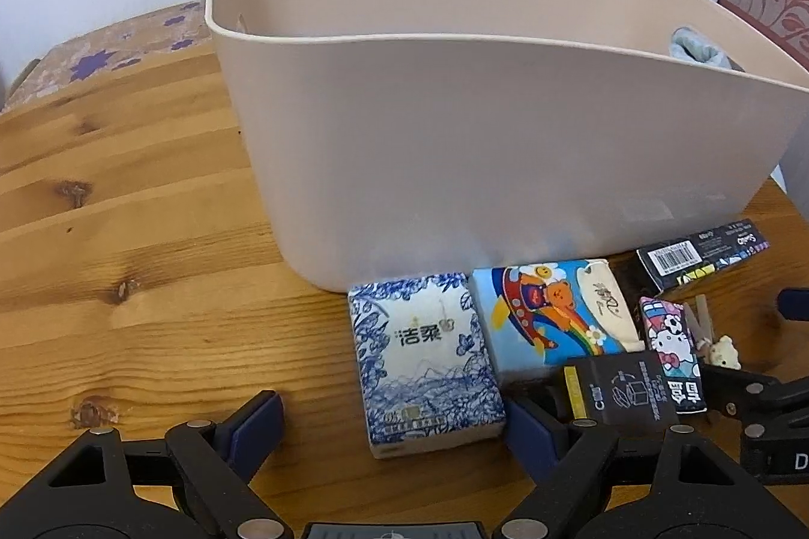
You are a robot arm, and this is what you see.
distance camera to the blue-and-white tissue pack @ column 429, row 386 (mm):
148
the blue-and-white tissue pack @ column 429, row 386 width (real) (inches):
2
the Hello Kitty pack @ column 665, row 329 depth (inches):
6
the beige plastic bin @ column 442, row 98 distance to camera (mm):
106
